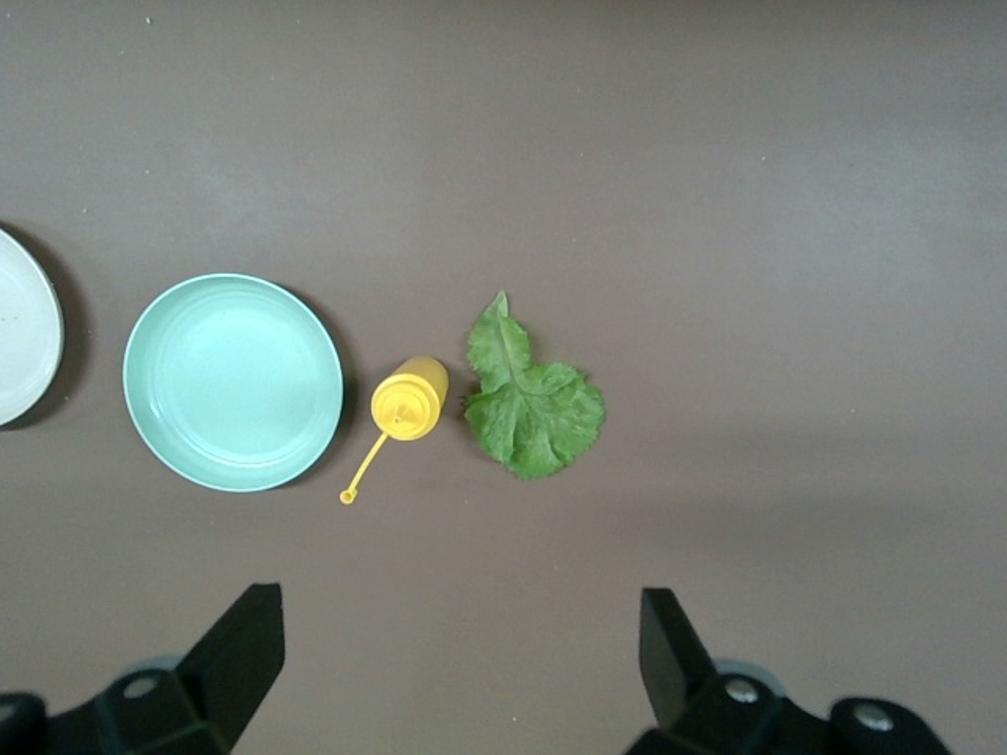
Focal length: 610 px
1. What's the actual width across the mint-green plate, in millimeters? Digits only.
197
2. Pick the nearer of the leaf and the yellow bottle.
yellow bottle
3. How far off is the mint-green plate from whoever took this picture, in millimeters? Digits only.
561
